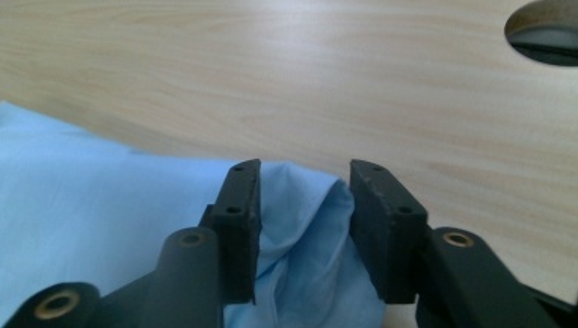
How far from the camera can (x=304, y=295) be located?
0.096m

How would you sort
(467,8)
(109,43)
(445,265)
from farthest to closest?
(109,43) > (467,8) > (445,265)

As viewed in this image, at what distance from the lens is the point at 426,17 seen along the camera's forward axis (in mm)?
191

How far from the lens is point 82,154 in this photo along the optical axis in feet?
0.490

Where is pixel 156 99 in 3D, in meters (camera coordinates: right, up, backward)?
(-0.088, 0.043, -0.214)

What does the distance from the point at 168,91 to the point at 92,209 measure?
112 mm

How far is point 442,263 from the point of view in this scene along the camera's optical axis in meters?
0.063

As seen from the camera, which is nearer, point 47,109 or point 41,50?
point 47,109

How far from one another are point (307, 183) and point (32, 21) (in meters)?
0.381

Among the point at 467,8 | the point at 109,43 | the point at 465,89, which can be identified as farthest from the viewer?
the point at 109,43

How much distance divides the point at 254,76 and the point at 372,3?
0.087 meters

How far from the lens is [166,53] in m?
0.237

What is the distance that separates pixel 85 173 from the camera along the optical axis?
13.8cm

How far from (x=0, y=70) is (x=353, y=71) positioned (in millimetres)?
322

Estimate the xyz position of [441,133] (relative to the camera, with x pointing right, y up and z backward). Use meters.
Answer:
(0.069, 0.014, -0.151)

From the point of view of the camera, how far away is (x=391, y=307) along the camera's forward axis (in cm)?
9.9

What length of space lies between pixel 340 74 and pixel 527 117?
0.293 ft

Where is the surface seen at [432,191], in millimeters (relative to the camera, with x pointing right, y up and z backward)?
(60, -11, -139)

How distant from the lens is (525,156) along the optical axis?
0.449ft

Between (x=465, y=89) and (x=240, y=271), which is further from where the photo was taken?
(x=465, y=89)

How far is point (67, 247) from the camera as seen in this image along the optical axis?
11.8cm

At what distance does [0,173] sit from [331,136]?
16.2cm

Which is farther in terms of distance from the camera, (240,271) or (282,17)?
(282,17)
